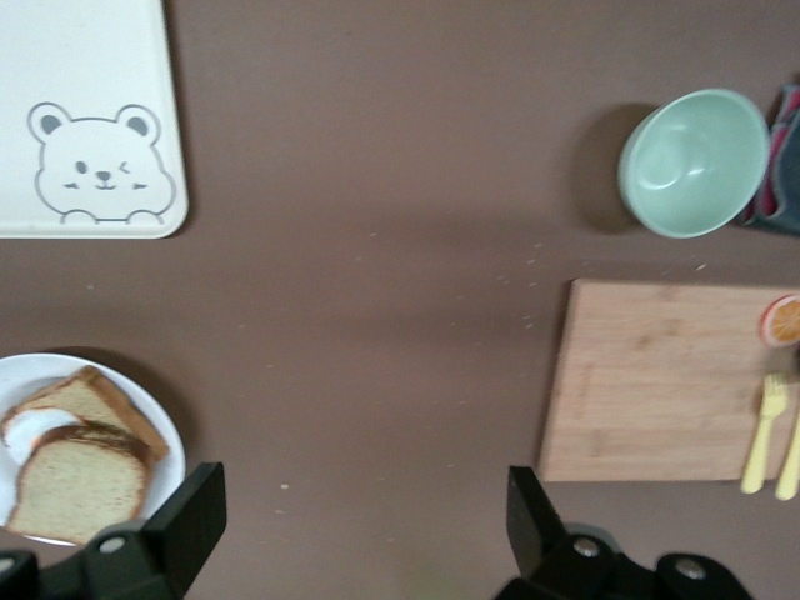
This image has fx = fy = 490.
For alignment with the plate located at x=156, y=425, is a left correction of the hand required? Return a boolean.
true
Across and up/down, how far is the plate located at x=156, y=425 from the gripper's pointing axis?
229 mm to the left, then 97 mm down.
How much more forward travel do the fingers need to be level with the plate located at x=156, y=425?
Roughly 302 mm.
